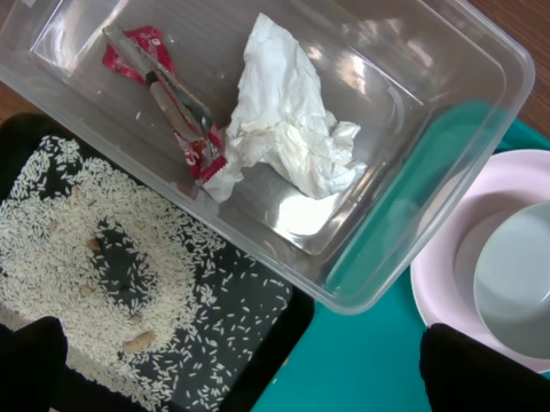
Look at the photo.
Q: The point at (487, 195) from the point at (182, 256), distance (m)? Leave out the unit.
A: 0.264
Q: From this vantage point, how far off is the point at (45, 155) (m)? Leave out the unit.
A: 0.290
Q: Which of the point at (521, 372) and the point at (304, 48) is at the front, depth-wise?
A: point at (521, 372)
Q: Roughly how far is the point at (304, 48) from the point at (542, 275) in the actual scene (m)? Leave out the unit.
A: 0.282
Q: Give me the range from the camera to the point at (487, 195). Answer in m. Leave out the unit.
A: 0.329
Q: Depth estimate for the point at (118, 198), please. Answer in m. Leave out the unit.
A: 0.299
